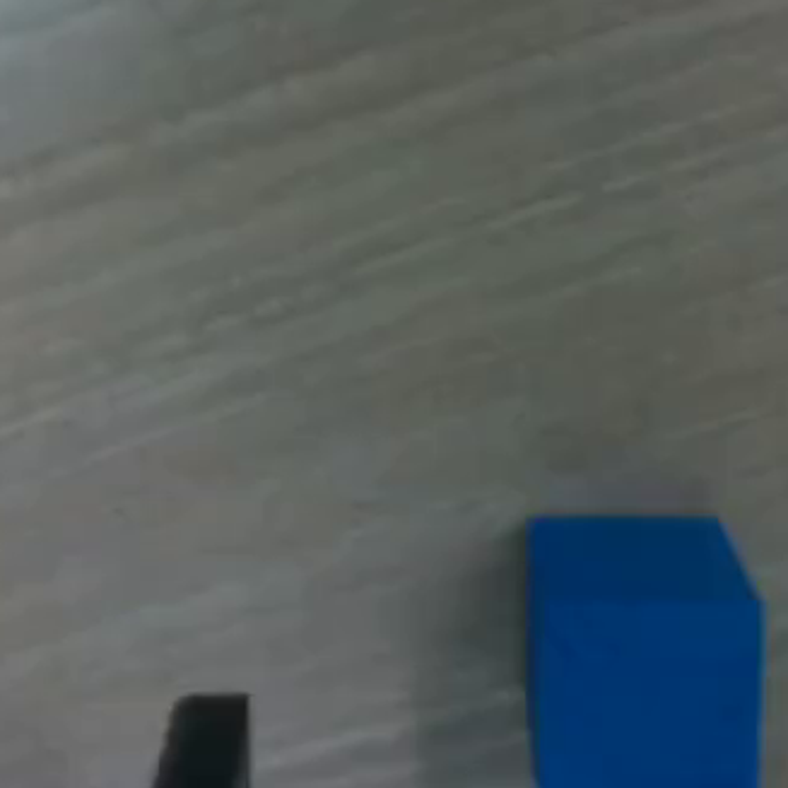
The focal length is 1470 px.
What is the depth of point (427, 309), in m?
0.190
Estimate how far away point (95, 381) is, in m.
0.193
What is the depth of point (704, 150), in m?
0.185
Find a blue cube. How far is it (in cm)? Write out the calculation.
Pixel: (642, 601)
Edges: (528, 654), (762, 654)
Span in pixels = 762 - 528 = 234 px
Actual span ~ 2.6 cm
Distance = focal length * actual span / span in pixels = 1470 * 2.6 / 234 = 16.3 cm
